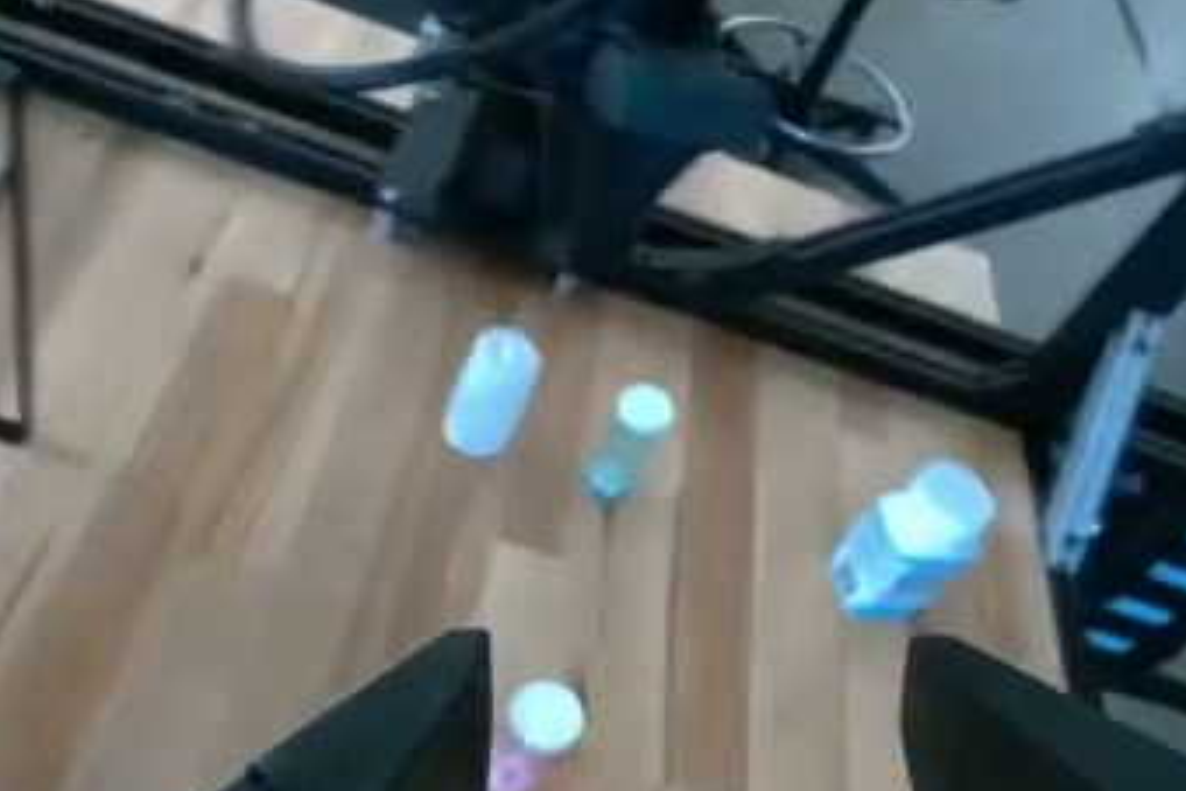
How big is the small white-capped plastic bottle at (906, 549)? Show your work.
True span ~ 9.4 cm
Edge pixels: (845, 611), (979, 477)
Span in the image = sqrt((979 - 845)**2 + (611 - 477)**2) = 190 px
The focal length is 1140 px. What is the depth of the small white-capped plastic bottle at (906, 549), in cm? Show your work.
Depth = focal length * true span / span in the image = 1140 * 9.4 / 190 = 56.4 cm
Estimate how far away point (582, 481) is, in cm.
57.0
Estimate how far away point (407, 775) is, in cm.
7.4
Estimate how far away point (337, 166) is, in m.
0.632
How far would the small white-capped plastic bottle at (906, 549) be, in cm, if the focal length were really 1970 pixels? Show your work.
Depth = focal length * true span / span in the image = 1970 * 9.4 / 190 = 97.5 cm
